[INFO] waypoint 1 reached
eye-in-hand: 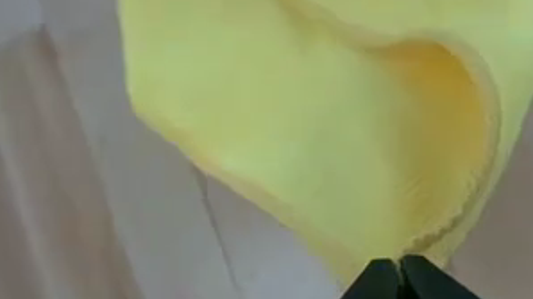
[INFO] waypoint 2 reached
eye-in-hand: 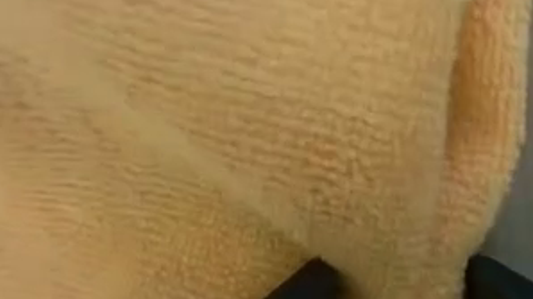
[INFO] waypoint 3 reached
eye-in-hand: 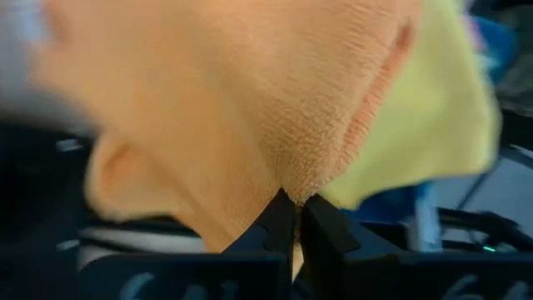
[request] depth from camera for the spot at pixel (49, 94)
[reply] Its depth is about 215mm.
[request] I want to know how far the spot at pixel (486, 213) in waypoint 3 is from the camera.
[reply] I'd estimate 389mm.
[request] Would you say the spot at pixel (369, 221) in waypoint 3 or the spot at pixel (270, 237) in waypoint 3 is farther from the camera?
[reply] The spot at pixel (369, 221) in waypoint 3, I'd say.
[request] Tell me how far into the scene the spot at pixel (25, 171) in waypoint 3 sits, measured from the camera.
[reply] 203mm or so.
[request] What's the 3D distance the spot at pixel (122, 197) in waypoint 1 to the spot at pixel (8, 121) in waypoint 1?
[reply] Looks like 70mm.
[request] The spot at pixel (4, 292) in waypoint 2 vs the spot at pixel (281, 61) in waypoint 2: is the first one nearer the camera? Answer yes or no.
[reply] No
